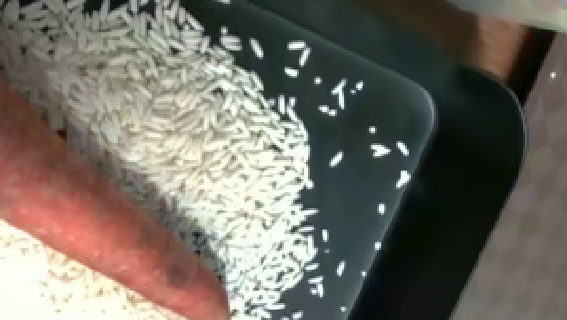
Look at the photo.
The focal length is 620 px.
The surface at (198, 100) lies at roughly 193 millimetres from the camera.
From the surface at (250, 233) to the surface at (191, 204) it is 23 millimetres.
From the viewpoint of this photo, the surface at (52, 159) is 164 millimetres away.
Seen from the camera, the surface at (191, 204) lies at a depth of 201 millimetres.
The distance from the camera to the surface at (250, 233) comes out to 212 millimetres.
The segment joining the surface at (52, 159) and the surface at (444, 18) has a length of 134 millimetres.
In the real scene, the surface at (381, 75) and the surface at (198, 100) are separated by 63 millimetres, point to point.
